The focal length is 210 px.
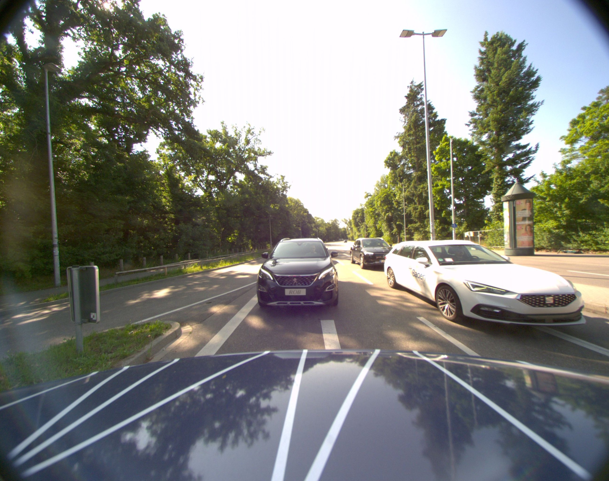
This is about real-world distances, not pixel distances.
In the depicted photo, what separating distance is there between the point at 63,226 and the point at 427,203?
47217mm

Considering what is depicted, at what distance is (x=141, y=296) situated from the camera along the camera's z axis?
301 inches

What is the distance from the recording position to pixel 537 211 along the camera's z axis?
16923 millimetres

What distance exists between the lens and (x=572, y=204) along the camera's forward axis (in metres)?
15.8

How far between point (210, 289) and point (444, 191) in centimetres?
3400

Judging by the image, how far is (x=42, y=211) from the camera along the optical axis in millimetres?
10810

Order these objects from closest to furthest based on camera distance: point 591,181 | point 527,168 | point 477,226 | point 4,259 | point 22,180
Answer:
point 4,259, point 22,180, point 591,181, point 527,168, point 477,226

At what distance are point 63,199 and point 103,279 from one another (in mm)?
4912

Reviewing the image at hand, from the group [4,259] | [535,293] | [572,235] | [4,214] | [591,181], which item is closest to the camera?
[535,293]

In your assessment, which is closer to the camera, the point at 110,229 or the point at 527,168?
the point at 110,229

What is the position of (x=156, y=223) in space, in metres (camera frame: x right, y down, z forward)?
(-13.69, -1.73, 19.62)

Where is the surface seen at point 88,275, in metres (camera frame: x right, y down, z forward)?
(-12.80, 1.92, 12.63)

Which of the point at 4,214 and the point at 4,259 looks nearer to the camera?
the point at 4,259

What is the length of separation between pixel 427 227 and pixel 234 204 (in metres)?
35.9

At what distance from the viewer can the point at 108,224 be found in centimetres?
1352

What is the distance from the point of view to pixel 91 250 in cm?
1340

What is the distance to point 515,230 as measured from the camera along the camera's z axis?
601 inches

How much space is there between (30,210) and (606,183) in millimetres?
36053

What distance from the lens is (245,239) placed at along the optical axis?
42.3 m

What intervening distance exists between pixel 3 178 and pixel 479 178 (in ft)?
142

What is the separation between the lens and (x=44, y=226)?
11201mm

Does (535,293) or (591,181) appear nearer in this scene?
(535,293)

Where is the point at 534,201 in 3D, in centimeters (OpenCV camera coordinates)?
(1896, -345, 1770)
